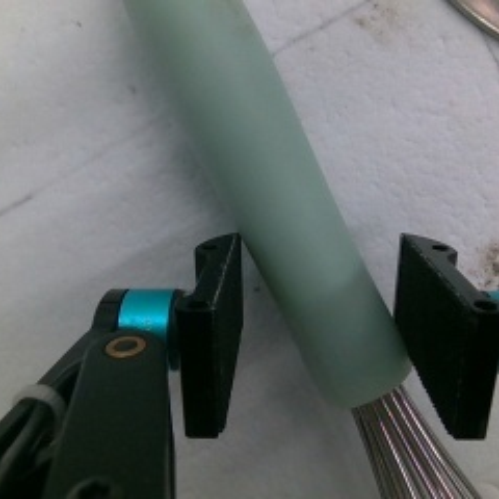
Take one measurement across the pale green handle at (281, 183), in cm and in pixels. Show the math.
Real size: about 1.9 cm
Opposite edges: (231, 209), (316, 166)
Size in the image = sqrt((316 - 231)^2 + (209 - 166)^2) = 95 px
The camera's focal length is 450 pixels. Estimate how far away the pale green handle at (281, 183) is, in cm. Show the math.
Depth = focal length * real size / size in the image = 450 * 1.9 / 95 = 9.0 cm
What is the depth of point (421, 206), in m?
0.12
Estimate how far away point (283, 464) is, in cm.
11.8
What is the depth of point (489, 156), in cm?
11.8
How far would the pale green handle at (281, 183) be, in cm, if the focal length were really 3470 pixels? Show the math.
Depth = focal length * real size / size in the image = 3470 * 1.9 / 95 = 69.4 cm
